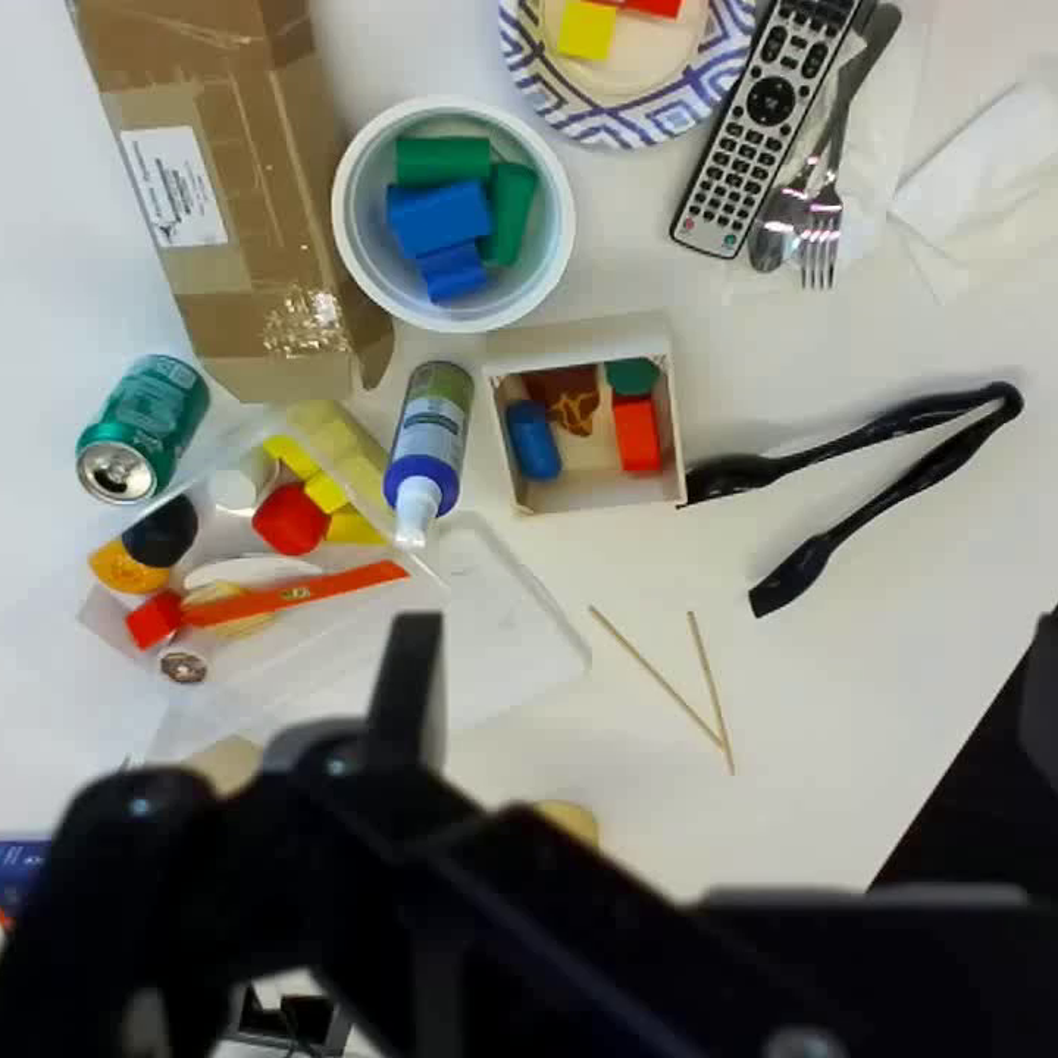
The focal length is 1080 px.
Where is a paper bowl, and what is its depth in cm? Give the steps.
Location: (610, 121)
Edges: (510, 74), (736, 74)
Apparent size = 736 - 510 = 226 px
Actual size ~ 13.9 cm
Distance = focal length * actual size / apparent size = 1080 * 13.9 / 226 = 66.4 cm
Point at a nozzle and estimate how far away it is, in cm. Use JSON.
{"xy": [418, 513], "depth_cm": 67.8}
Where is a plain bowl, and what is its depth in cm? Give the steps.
Location: (388, 279)
Edges: (332, 215), (573, 215)
Apparent size = 573 - 332 = 241 px
Actual size ~ 15.1 cm
Distance = focal length * actual size / apparent size = 1080 * 15.1 / 241 = 67.7 cm
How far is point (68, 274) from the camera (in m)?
0.78
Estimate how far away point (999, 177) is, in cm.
70.5
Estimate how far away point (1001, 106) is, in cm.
68.2
